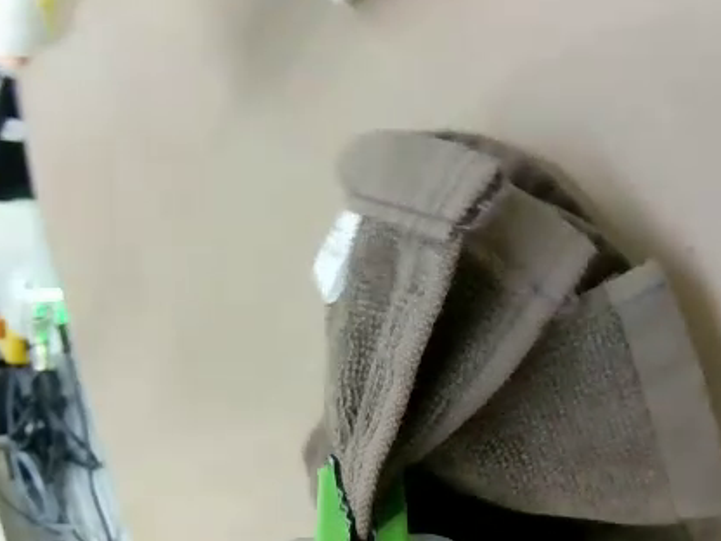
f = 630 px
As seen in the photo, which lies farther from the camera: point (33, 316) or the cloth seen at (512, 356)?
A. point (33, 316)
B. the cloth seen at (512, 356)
A. point (33, 316)
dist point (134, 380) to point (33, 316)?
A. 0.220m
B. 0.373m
B. 0.373m
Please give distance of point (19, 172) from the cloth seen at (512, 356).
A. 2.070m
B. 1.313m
A. 2.070m
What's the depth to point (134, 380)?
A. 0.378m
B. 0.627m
A. 0.378m
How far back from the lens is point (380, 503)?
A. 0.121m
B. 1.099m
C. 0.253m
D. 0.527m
A. 0.121m
